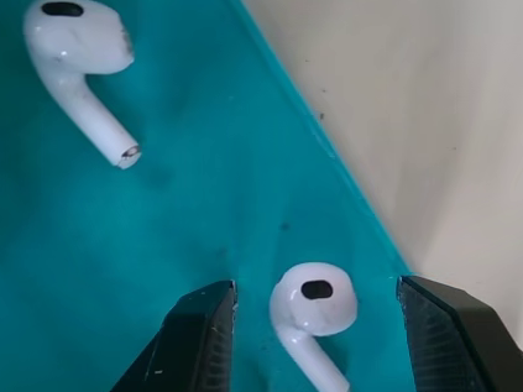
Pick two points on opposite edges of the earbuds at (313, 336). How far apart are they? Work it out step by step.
Actual size ≈ 2.9 cm
Edge pixels: (313, 262), (313, 385)
Apparent size = 385 − 262 = 123 px
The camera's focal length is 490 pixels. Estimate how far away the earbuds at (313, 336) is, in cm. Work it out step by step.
Distance from the camera = focal length × actual size / apparent size = 490 × 2.9 / 123 = 11.6 cm
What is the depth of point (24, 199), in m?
0.108
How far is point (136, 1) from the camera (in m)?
0.104
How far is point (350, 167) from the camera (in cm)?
12.1
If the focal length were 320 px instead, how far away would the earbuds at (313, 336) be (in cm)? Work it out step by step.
Distance from the camera = focal length × actual size / apparent size = 320 × 2.9 / 123 = 7.5 cm
